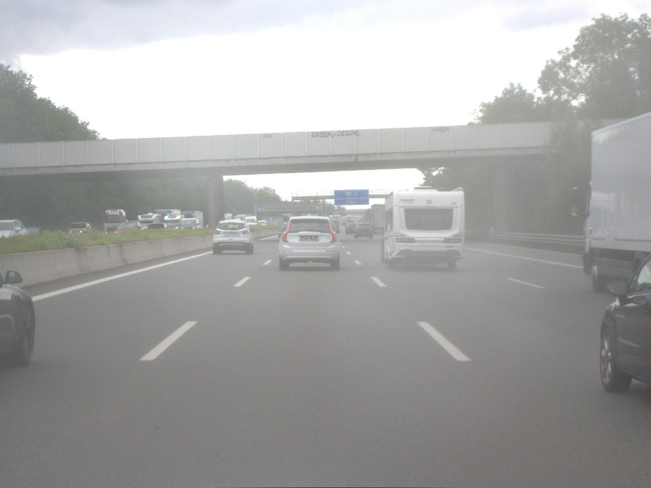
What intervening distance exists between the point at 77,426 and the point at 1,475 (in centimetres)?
216

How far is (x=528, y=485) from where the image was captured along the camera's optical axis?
801cm

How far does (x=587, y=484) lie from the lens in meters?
8.07

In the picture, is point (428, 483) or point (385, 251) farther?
point (385, 251)

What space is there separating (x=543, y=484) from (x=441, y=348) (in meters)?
8.63

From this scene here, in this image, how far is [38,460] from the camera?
347 inches

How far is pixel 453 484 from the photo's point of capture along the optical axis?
8.04 meters

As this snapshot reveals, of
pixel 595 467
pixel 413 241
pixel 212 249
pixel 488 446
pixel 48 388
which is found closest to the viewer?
pixel 595 467

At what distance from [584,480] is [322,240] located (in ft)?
114

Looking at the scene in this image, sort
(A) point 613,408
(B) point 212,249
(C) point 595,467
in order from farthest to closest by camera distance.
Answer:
1. (B) point 212,249
2. (A) point 613,408
3. (C) point 595,467

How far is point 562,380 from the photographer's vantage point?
524 inches

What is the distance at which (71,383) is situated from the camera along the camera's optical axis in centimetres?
1301

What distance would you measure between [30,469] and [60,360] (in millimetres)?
6550

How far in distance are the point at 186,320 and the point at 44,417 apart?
1029cm

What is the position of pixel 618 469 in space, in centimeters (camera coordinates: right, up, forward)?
(176, -135, 838)

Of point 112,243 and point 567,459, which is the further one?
point 112,243

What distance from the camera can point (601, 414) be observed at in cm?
1096

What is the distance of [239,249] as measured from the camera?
65.5 m

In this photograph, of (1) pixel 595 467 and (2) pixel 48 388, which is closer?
(1) pixel 595 467

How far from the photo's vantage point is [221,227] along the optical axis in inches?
2582

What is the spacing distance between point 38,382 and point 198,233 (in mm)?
61229

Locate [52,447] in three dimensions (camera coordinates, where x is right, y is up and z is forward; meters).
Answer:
(-1.81, -1.34, 9.24)

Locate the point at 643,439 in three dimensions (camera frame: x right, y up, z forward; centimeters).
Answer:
(223, -136, 978)
